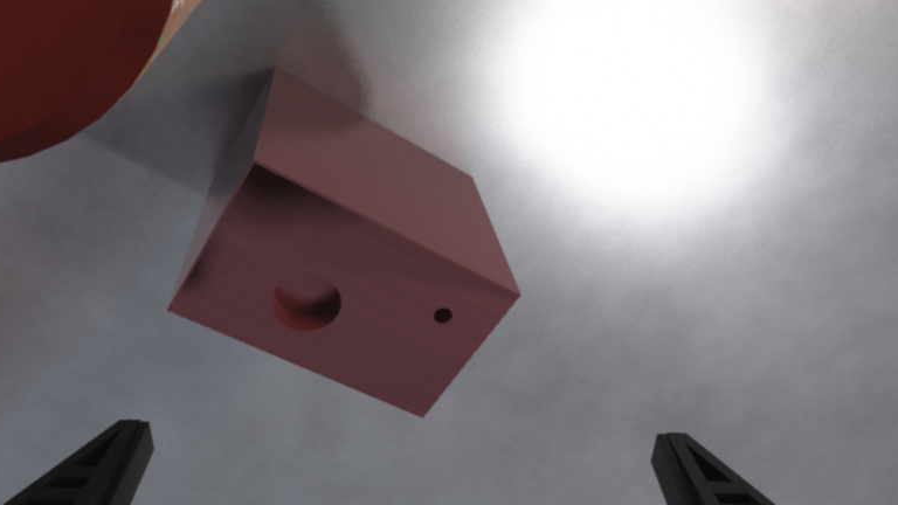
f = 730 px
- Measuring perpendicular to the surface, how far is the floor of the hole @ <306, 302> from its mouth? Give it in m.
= 0.007
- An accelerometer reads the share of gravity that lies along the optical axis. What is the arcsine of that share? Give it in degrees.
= 59
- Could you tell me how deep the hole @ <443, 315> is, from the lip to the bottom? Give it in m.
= 0.004
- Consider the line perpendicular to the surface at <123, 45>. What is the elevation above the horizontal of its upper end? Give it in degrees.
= 45
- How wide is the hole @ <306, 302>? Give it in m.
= 0.016
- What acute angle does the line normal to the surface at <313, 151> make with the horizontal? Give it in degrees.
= 0
